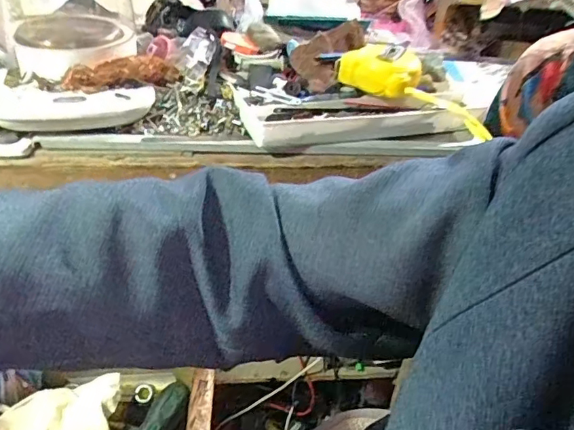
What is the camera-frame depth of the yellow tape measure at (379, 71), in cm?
56.7
